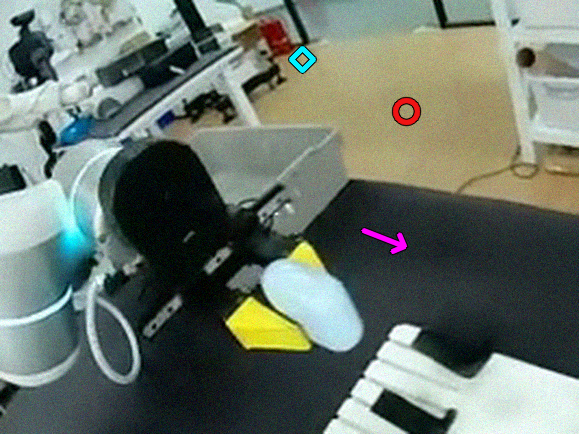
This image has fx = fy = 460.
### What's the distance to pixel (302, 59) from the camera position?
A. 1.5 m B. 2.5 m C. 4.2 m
C

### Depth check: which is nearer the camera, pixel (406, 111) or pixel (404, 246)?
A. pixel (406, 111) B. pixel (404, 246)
B

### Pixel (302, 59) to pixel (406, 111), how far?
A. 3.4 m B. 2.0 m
B

